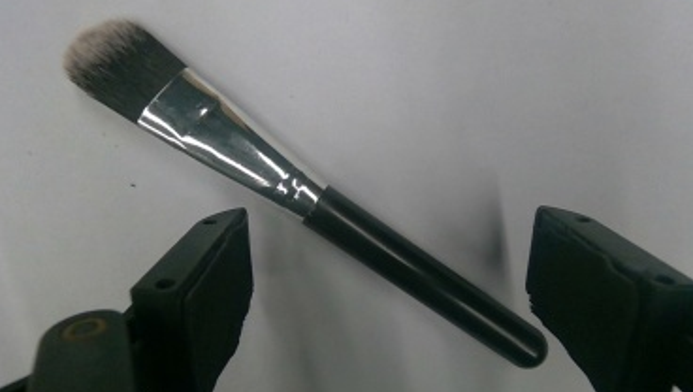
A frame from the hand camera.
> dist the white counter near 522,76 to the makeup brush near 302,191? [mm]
64
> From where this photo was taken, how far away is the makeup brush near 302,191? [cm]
10.0
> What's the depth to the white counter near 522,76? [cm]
10.6
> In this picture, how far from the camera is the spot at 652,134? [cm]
10.8
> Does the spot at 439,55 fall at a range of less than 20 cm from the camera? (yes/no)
Yes.
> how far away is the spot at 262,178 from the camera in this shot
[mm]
100
